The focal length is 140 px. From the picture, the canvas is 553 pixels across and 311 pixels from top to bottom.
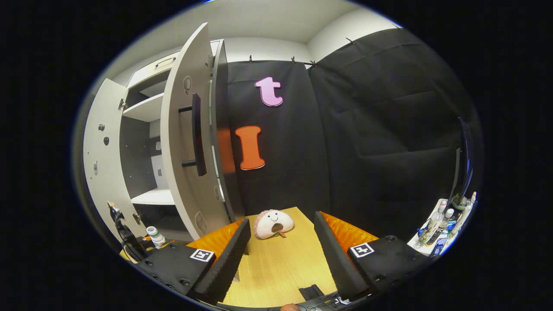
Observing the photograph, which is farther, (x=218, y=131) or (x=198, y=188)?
(x=218, y=131)

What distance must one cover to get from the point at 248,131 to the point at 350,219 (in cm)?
110.2

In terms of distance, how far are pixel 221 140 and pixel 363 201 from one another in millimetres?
988

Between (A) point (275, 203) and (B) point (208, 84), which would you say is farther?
(A) point (275, 203)

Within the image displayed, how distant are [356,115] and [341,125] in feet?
0.494

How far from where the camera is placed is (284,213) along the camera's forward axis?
718 millimetres

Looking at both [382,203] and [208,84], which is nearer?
[208,84]

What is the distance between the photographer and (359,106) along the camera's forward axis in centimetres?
79.6

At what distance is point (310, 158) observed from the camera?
1056mm

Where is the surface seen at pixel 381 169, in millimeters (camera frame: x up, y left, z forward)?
(-75, -674, 706)

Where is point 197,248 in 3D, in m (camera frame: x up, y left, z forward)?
(-0.078, 0.061, 0.070)

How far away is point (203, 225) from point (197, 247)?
0.183 meters

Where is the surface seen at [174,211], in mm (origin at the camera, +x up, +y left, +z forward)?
(-341, 584, 566)

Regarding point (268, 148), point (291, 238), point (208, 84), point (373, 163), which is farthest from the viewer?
point (268, 148)

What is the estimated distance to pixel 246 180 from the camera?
949 mm

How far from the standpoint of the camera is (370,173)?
2.538 feet

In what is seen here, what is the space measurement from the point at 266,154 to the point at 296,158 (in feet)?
0.738

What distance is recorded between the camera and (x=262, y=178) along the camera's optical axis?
978 mm

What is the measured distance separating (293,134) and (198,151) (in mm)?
896

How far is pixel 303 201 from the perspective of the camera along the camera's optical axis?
3.419 feet

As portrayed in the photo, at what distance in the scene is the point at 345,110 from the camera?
2.940 ft

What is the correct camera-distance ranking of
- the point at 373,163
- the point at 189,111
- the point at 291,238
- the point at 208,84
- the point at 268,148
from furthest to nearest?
the point at 268,148 → the point at 373,163 → the point at 291,238 → the point at 208,84 → the point at 189,111

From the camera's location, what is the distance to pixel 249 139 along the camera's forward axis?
0.952 m
